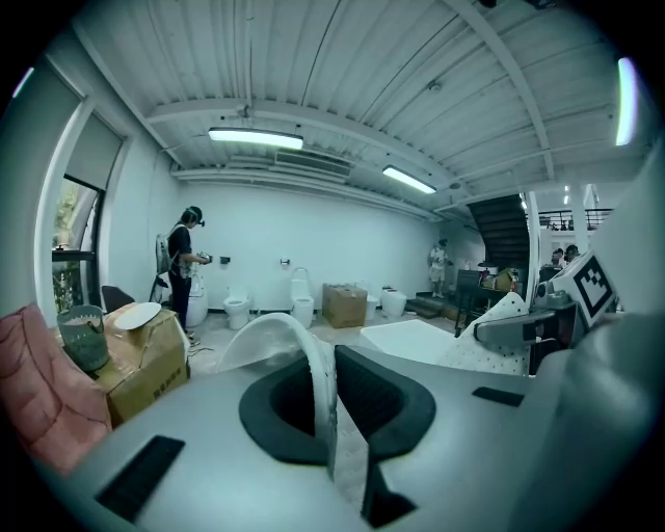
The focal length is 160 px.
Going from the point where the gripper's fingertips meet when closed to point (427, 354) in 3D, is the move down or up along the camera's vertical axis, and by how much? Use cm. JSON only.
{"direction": "down", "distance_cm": 56.4}

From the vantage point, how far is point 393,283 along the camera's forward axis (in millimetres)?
3884

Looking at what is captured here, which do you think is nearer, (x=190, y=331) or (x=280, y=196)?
(x=190, y=331)

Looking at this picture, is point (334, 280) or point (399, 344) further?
point (334, 280)

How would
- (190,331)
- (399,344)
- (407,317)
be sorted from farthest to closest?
1. (407,317)
2. (190,331)
3. (399,344)

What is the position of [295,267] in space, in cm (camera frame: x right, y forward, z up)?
(-70.9, 307.4, 0.3)

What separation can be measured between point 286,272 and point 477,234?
18.010 feet

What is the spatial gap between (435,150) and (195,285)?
14.507ft

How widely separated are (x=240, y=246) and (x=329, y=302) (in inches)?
78.45

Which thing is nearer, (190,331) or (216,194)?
(190,331)

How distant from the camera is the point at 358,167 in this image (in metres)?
2.64

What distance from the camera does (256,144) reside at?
2075mm

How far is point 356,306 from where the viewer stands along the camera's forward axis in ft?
8.95

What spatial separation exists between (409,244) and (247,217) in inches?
155.45

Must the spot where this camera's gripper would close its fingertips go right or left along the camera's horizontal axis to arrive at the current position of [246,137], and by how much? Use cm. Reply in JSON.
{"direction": "left", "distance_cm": 107.4}

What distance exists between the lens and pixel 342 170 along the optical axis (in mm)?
2544

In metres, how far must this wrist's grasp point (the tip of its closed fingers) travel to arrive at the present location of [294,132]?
2.71

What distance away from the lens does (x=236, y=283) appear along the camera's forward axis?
264.9 centimetres

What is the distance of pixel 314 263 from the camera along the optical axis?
3195 mm

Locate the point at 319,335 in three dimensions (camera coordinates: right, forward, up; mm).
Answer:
(-188, 2381, -1070)

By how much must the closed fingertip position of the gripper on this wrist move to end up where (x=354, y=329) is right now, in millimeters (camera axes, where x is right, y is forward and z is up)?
(398, 2506, -1029)

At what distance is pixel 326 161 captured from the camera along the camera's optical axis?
2326 mm

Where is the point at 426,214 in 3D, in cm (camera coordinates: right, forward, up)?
(256.3, 376.1, 143.7)

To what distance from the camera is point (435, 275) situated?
4.07 meters

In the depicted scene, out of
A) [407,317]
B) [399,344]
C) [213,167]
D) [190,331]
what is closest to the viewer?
[399,344]

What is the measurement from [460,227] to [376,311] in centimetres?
388.0

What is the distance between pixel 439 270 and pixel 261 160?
507.9 cm
